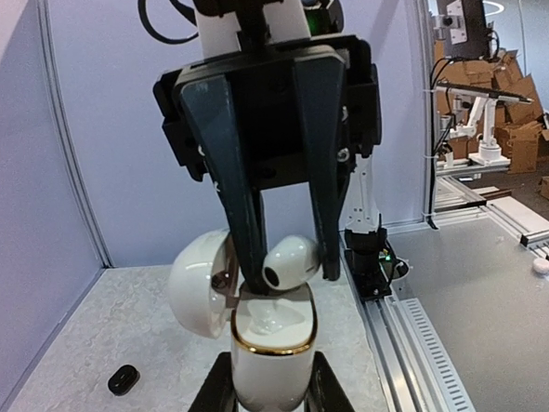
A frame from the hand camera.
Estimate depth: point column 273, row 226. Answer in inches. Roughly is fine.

It's roughly 35 inches from the lens.

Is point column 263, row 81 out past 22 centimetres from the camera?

no

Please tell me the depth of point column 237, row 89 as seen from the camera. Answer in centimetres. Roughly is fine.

Depth: 12 centimetres.

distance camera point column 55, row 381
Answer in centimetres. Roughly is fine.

Maybe 47 centimetres.

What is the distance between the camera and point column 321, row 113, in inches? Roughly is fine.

Approximately 4 inches.

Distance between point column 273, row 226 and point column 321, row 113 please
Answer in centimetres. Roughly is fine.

Best guess: 80 centimetres.

